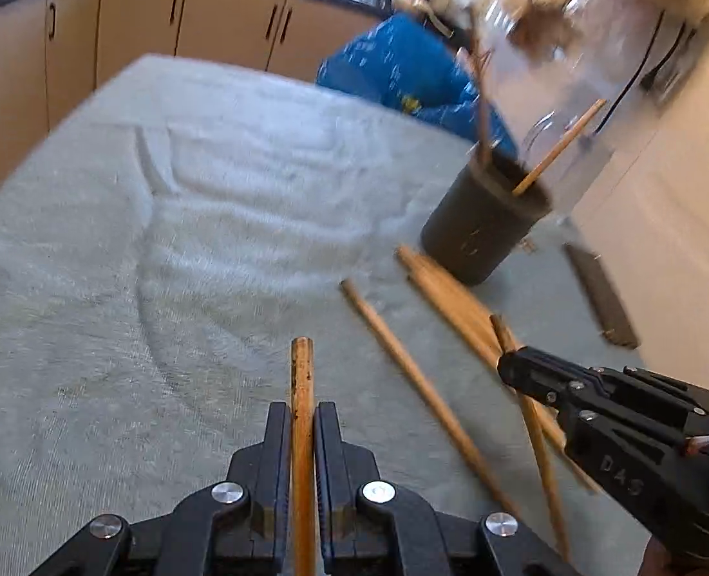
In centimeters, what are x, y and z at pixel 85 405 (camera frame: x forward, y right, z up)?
(15.8, -13.3, -5.8)

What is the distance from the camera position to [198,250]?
0.825ft

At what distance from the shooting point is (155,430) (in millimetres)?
167

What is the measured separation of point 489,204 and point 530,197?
0.186 ft

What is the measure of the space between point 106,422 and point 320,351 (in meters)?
0.131

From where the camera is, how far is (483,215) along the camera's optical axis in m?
0.287

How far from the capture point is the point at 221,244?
0.865ft

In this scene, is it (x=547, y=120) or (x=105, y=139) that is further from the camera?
(x=547, y=120)

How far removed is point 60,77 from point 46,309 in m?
1.412

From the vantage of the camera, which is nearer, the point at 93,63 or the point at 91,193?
the point at 91,193

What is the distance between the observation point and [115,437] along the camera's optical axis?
0.156 metres

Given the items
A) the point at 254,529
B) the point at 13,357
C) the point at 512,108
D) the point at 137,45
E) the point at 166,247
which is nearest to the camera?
the point at 254,529

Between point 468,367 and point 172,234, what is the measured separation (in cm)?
23.2

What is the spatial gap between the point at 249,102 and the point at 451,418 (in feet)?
1.321

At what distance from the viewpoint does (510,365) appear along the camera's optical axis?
0.186 metres

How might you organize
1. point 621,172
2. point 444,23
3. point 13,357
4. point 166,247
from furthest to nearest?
1. point 444,23
2. point 621,172
3. point 166,247
4. point 13,357

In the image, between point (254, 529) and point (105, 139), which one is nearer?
point (254, 529)

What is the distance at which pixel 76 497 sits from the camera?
0.128 m

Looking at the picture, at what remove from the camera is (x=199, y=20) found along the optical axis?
3.763 ft

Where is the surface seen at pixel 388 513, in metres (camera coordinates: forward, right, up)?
(0.069, 0.008, -0.044)

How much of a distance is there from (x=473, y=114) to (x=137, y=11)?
1.326 metres

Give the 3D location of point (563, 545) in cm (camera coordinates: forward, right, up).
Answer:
(19.5, 14.6, -16.5)

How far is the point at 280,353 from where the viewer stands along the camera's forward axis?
22.6 centimetres
